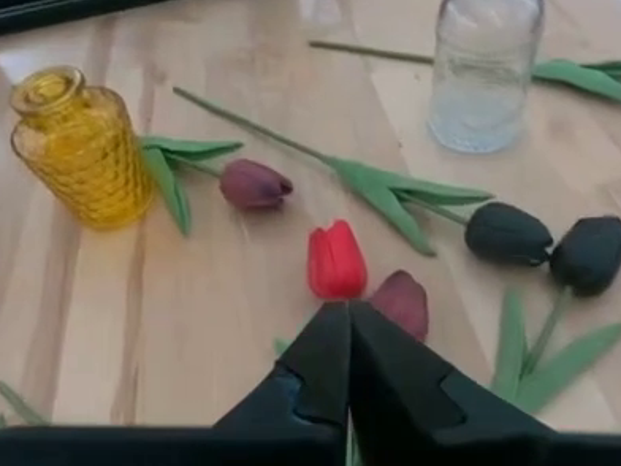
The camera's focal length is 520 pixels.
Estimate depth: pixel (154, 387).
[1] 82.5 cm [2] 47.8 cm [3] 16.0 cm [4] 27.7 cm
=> 4
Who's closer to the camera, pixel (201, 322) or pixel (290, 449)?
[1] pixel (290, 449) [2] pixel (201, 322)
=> 1
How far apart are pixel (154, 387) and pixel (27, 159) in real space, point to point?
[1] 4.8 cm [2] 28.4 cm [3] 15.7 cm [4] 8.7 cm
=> 3
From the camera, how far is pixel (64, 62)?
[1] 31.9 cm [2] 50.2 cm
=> 2
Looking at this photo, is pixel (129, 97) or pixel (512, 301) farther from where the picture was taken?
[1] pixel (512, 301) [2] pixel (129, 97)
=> 2
